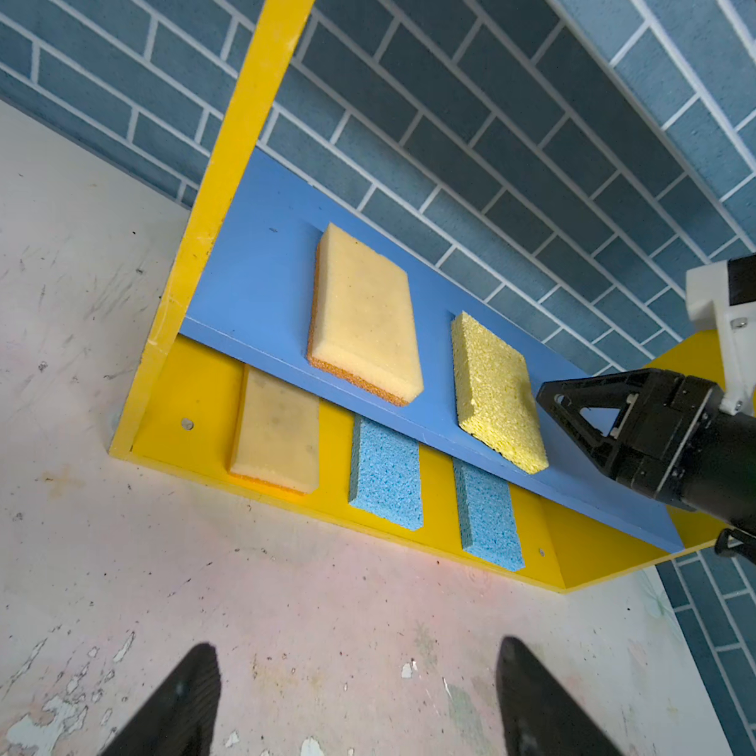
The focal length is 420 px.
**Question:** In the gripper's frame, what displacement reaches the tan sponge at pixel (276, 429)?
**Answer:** In the gripper's frame, the offset from the fingertips to the tan sponge at pixel (276, 429) is 5.9cm left, 7.9cm down and 24.2cm forward.

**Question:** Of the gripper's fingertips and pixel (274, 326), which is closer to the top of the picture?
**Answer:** Pixel (274, 326) is nearer the top of the picture than the gripper's fingertips.

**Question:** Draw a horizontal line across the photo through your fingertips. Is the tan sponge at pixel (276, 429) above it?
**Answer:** Yes.

